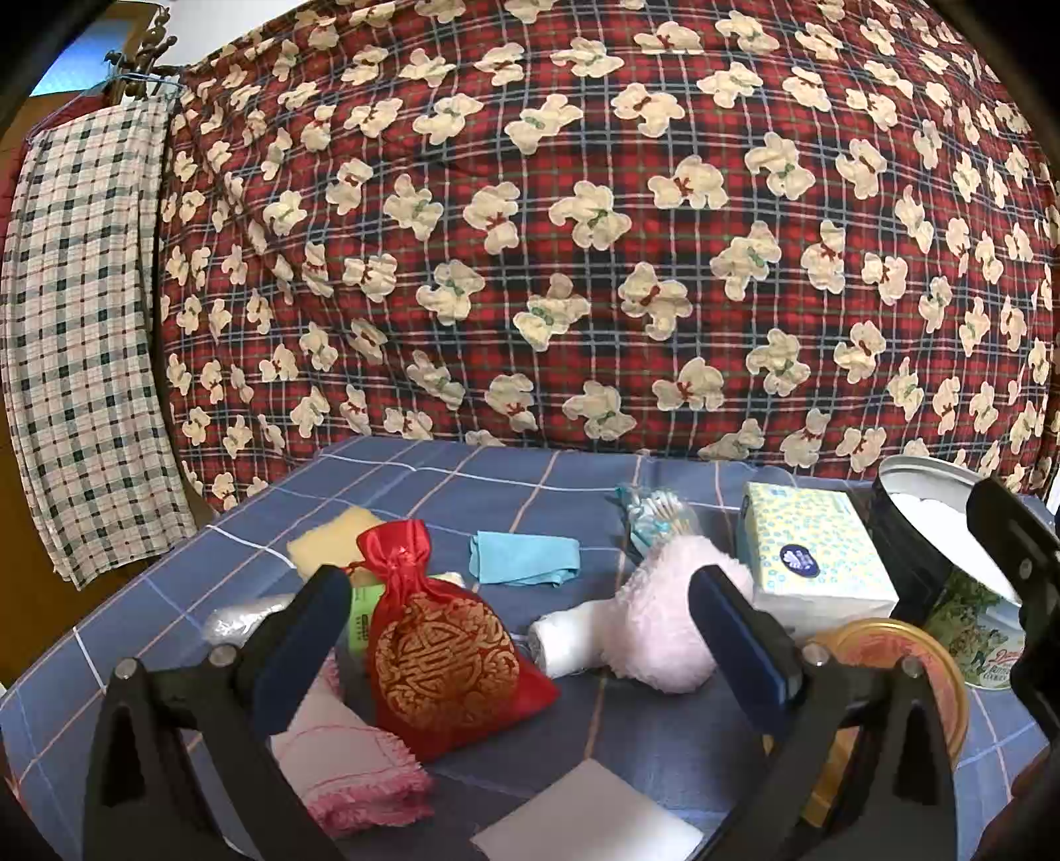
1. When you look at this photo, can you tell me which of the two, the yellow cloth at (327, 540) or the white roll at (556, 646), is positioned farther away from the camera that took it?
The yellow cloth
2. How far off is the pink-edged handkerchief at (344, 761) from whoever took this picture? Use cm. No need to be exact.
10 cm
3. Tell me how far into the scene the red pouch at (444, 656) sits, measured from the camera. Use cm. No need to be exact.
15 cm
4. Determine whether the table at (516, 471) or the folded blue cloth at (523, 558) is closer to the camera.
The folded blue cloth
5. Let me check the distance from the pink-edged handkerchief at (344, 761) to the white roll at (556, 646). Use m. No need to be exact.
0.11 m
